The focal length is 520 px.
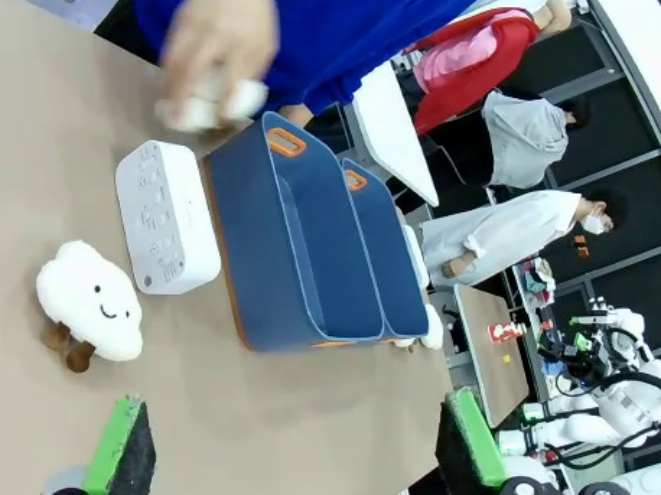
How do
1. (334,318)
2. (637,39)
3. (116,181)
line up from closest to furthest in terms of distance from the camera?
(116,181), (334,318), (637,39)

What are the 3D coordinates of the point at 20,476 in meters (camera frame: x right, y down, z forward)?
(-0.210, 0.156, 0.288)

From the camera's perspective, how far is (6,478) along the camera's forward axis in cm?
27.8

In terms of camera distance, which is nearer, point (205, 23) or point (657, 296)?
point (205, 23)

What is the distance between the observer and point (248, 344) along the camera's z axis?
1.856 ft

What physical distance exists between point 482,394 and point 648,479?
2.98 m

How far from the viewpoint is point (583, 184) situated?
4.37m

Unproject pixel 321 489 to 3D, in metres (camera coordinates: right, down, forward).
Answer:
(-0.009, 0.293, 0.587)

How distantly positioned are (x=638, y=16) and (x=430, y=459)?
4.66 metres

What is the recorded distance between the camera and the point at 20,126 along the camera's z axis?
0.39m

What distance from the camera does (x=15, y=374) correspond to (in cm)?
31.6

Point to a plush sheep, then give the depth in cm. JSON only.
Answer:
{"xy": [93, 302], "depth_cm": 35.4}

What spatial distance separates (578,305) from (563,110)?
80.08 inches

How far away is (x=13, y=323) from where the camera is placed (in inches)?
12.97

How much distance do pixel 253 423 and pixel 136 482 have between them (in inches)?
16.99

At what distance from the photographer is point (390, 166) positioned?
57.71 inches

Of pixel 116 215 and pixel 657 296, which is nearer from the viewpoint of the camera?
pixel 116 215

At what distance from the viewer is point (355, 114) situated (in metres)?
1.39
